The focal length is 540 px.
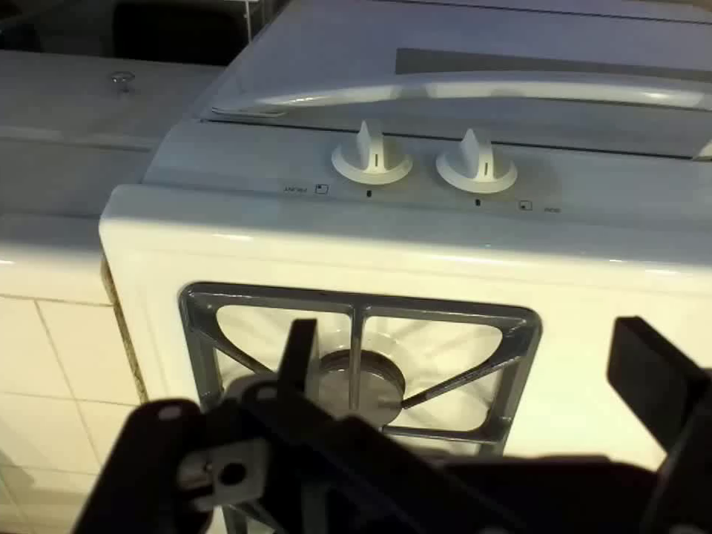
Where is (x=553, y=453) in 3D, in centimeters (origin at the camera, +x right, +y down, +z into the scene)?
(17.2, 16.3, 47.1)

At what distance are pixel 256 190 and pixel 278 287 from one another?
0.228ft

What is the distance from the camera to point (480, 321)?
0.39 meters

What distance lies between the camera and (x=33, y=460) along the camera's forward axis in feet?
1.86

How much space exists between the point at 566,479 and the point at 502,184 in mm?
310

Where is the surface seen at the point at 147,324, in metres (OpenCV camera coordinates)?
(-0.157, 0.044, 0.414)

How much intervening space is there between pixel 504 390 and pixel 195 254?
25.6 centimetres

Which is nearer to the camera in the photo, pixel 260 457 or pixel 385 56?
pixel 260 457

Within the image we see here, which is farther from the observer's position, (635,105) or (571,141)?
(635,105)

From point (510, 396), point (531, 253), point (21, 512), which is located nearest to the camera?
point (531, 253)

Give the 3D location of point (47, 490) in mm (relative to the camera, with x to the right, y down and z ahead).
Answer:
(-337, 245, 599)

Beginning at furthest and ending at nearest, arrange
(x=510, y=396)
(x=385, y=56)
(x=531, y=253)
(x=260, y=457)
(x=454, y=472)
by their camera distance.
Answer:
1. (x=385, y=56)
2. (x=510, y=396)
3. (x=531, y=253)
4. (x=260, y=457)
5. (x=454, y=472)

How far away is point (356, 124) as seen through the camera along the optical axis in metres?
0.45

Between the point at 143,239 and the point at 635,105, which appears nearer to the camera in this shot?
the point at 143,239

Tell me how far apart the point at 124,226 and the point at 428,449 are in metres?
0.33

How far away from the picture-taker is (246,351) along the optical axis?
436 mm

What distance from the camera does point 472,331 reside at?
16.42 inches

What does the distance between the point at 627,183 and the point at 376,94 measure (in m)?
0.20

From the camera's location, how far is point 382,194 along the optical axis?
0.38 metres

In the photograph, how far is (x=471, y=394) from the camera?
1.485 ft

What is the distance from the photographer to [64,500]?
60.9cm

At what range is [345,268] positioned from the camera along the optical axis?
0.36 meters

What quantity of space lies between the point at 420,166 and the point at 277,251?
0.12 meters
